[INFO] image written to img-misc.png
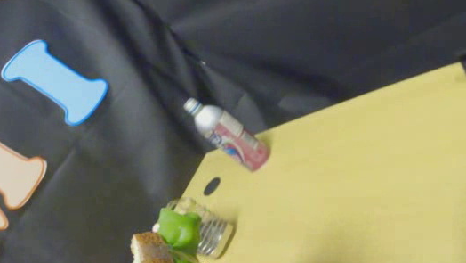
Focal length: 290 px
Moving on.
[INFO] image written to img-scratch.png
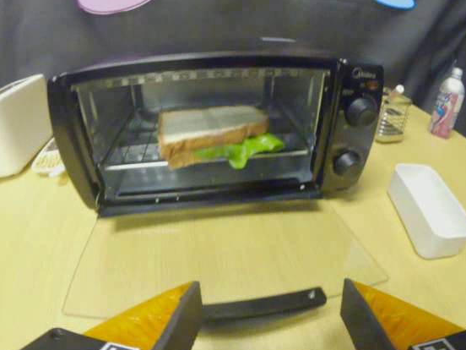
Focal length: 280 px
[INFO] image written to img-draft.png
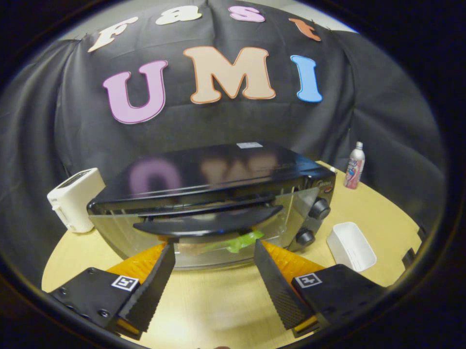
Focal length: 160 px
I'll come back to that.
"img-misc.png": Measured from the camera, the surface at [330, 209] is 34.4 cm away.
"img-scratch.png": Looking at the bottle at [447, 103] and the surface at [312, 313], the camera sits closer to the surface at [312, 313].
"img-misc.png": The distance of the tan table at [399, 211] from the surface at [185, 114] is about 70.1 cm.
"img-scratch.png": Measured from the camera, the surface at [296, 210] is 32.2 cm away.
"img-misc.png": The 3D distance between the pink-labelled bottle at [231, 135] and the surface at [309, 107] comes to 49.9 cm.
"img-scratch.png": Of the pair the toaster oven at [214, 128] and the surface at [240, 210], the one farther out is the surface at [240, 210].
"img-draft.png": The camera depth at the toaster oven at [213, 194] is 15.1 cm.
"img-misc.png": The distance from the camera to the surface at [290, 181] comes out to 45.0 cm.
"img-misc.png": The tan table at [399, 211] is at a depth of 26.7 cm.
